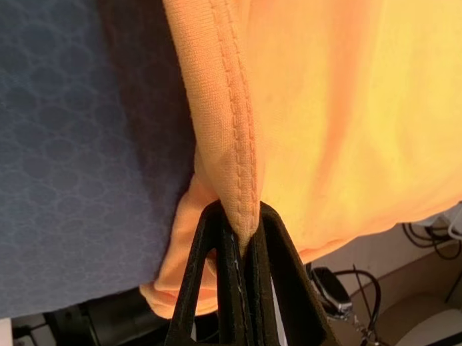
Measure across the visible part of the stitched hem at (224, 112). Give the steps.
Real size ≈ 1.4 cm
Edges: (192, 119), (252, 108)
Size in the image = √((252 - 192)² + (119 - 108)²) = 61 px
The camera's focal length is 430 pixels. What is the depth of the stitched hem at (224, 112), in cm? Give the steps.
Distance from the camera = focal length × real size / size in the image = 430 × 1.4 / 61 = 9.9 cm
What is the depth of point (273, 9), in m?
0.108
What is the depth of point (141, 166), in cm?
12.1
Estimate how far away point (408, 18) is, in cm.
12.5
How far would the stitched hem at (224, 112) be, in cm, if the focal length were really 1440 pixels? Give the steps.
Distance from the camera = focal length × real size / size in the image = 1440 × 1.4 / 61 = 33.0 cm
